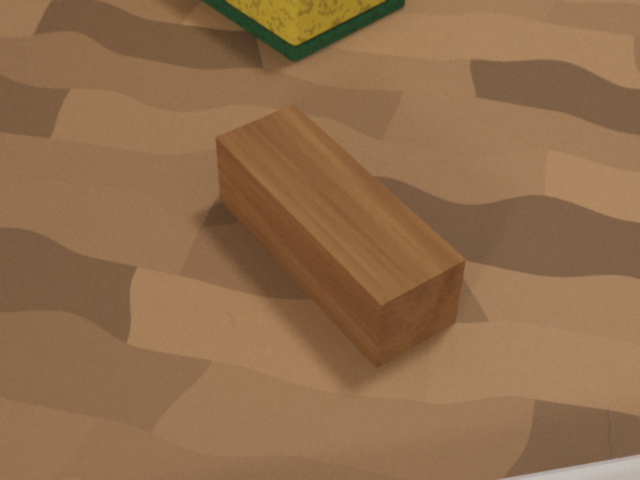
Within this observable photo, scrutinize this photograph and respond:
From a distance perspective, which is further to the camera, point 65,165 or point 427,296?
point 65,165

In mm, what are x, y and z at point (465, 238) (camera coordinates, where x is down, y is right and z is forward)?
(0, 43, 301)

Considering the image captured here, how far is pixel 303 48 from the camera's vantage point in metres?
0.36

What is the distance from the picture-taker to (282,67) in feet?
1.18

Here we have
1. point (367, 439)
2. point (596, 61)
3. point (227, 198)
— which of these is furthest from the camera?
point (596, 61)

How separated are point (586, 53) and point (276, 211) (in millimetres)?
152

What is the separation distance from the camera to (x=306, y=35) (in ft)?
1.17

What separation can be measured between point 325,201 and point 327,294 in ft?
0.08

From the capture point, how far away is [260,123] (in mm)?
298

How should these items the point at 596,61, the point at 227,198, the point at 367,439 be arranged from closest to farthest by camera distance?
the point at 367,439 < the point at 227,198 < the point at 596,61

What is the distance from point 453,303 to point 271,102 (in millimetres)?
111

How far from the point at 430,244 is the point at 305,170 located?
1.69 inches

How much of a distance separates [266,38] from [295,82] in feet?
0.08

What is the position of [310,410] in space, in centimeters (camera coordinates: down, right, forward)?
(4.3, -0.2, 25.7)

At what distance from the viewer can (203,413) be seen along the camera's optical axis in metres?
0.26

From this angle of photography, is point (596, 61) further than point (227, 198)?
Yes

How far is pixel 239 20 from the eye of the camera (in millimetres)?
373

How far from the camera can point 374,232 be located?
267mm

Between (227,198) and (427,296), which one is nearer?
(427,296)

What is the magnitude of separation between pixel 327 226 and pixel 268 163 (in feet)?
0.10

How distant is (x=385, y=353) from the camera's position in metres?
0.27

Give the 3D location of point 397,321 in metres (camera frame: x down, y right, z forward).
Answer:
(0.021, 0.020, 0.258)

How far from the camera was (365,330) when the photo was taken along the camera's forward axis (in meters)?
0.26
